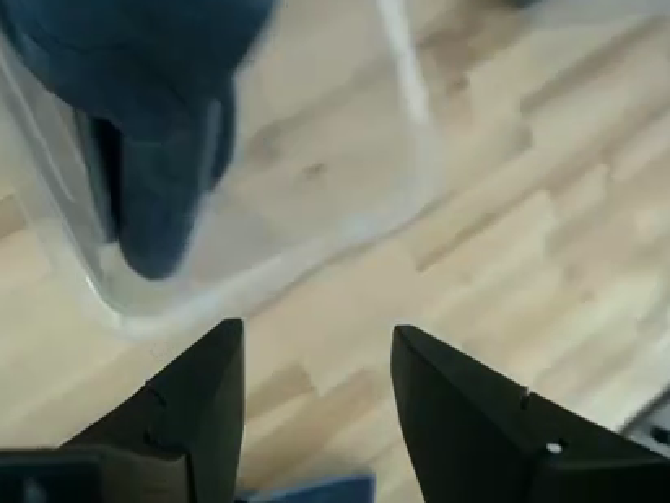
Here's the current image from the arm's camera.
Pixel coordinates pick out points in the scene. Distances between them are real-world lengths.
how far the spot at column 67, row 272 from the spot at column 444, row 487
330 mm
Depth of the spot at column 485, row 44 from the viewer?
480 mm
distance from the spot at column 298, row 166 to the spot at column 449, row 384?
341 mm
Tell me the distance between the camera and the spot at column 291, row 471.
450 mm
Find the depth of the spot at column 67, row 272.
345 mm
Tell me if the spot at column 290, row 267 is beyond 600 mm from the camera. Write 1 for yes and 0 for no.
0
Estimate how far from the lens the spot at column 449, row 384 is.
79 mm
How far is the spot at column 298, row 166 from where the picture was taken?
407 mm
